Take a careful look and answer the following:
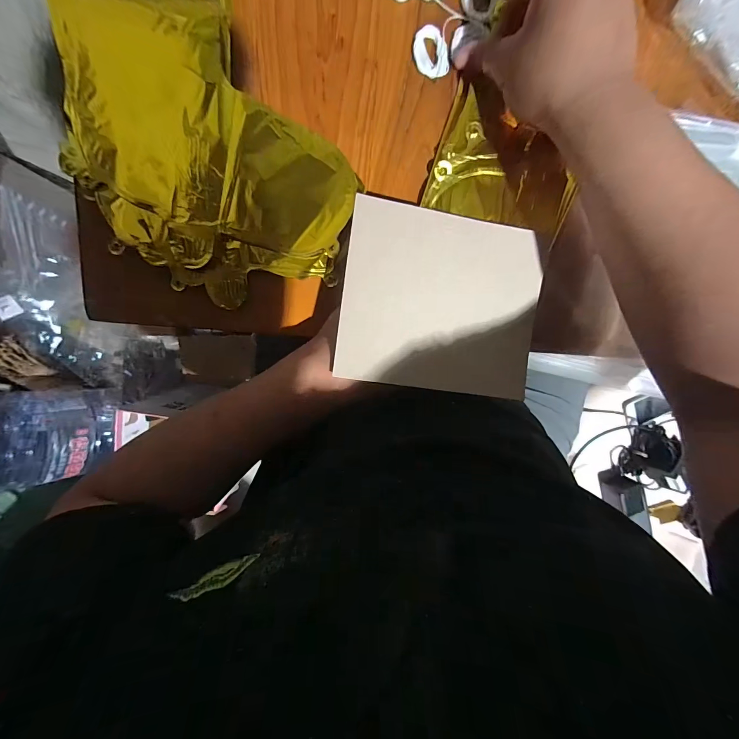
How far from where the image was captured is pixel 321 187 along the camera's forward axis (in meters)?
0.316

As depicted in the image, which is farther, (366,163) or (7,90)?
(7,90)

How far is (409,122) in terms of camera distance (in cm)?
31.4

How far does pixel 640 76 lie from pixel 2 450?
49.57 inches

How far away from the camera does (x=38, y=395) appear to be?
82.7 cm

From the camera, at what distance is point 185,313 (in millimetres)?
341

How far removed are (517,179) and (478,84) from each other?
0.304ft

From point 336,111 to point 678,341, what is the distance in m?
0.347

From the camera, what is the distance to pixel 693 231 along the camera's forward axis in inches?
8.31

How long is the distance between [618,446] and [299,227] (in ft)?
2.448

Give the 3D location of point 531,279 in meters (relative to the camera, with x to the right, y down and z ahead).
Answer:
(0.159, -0.089, 0.325)

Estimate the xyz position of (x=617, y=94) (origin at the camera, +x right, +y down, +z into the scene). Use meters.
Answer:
(0.166, -0.183, 0.220)

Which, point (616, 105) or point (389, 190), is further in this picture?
point (389, 190)

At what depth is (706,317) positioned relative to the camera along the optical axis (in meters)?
0.225

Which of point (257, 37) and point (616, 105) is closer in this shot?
point (616, 105)

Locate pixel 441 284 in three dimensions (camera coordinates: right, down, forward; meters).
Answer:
(0.068, -0.081, 0.314)

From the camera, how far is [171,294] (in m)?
0.334

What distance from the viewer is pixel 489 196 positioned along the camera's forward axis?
32.0cm

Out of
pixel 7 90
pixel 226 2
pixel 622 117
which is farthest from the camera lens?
pixel 7 90

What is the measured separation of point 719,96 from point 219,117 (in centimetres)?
46.1

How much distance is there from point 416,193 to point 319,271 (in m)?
0.122

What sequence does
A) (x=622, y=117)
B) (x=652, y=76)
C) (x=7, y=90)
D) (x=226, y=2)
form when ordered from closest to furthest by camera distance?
(x=622, y=117) < (x=226, y=2) < (x=652, y=76) < (x=7, y=90)

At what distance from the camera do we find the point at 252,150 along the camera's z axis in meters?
0.305
